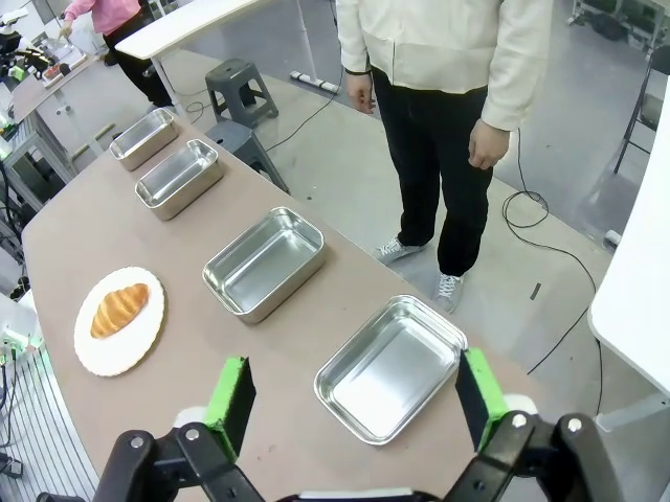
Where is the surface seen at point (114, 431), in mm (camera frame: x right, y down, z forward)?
(-369, 288, 509)

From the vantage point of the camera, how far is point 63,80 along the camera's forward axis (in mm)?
1483

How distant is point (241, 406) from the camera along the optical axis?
122mm

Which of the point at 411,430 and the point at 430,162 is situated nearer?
the point at 411,430

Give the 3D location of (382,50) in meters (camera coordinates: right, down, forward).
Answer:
(0.107, -0.474, 0.763)

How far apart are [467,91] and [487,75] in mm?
60

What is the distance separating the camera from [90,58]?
1526mm

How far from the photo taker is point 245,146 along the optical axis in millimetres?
1595

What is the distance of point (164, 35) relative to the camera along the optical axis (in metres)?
1.469

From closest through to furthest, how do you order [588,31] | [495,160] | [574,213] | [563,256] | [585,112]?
[495,160]
[563,256]
[574,213]
[585,112]
[588,31]

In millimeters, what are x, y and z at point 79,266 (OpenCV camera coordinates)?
(-585, 16, 723)

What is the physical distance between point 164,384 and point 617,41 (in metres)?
4.246

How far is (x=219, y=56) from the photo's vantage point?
3.144 metres

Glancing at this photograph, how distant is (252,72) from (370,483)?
7.316 ft

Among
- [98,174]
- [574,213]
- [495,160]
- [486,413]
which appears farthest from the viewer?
[574,213]

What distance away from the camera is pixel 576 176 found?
5.606ft

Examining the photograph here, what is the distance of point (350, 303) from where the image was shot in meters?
0.570

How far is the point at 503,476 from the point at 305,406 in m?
0.457

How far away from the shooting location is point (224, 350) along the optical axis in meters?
0.561

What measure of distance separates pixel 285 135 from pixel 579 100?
6.608 feet

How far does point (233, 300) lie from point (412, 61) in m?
0.603

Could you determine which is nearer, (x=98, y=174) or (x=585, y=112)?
(x=98, y=174)

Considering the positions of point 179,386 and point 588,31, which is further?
point 588,31
